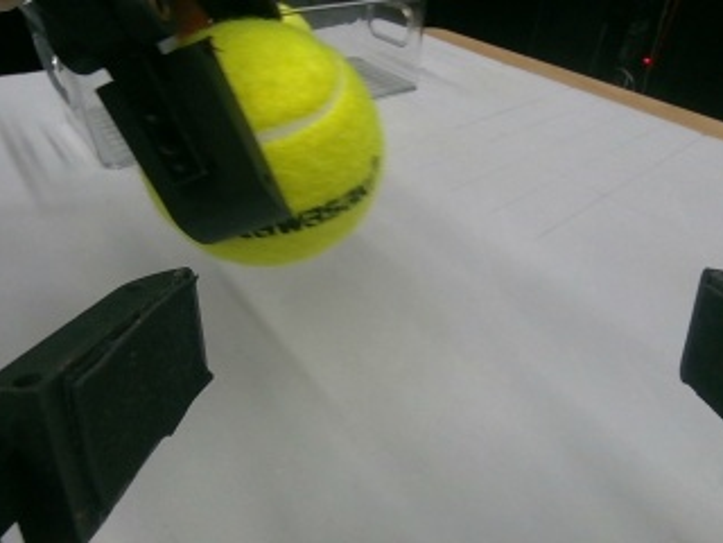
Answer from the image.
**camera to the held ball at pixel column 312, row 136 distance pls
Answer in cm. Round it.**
About 11 centimetres

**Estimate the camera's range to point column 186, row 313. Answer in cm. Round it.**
About 8 centimetres

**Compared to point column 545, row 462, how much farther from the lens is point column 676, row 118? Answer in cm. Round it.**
About 25 centimetres

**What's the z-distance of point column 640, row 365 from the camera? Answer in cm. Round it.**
About 18 centimetres

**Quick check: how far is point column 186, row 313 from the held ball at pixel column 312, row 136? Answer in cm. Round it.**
About 5 centimetres

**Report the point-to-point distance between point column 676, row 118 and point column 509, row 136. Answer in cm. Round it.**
About 19 centimetres

